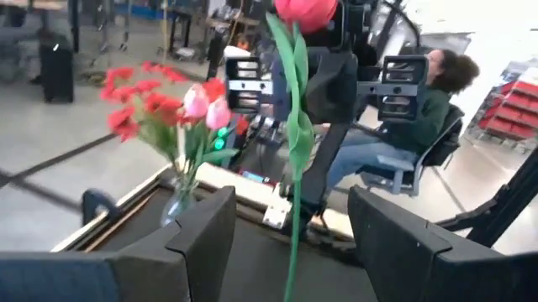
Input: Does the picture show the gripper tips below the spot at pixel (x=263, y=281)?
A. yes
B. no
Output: B.
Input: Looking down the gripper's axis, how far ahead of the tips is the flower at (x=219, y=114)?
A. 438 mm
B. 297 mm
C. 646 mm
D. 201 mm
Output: B.
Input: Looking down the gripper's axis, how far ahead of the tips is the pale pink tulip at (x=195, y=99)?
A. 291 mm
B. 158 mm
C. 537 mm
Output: A.
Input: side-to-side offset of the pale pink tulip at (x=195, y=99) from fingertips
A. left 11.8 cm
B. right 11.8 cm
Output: A.
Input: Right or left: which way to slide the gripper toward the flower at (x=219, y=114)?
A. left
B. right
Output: A.
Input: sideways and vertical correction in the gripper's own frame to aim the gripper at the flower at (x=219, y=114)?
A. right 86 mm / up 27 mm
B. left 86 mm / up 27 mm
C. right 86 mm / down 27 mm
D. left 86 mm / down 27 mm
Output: D.
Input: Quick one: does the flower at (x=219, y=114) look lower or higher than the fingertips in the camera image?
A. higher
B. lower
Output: A.
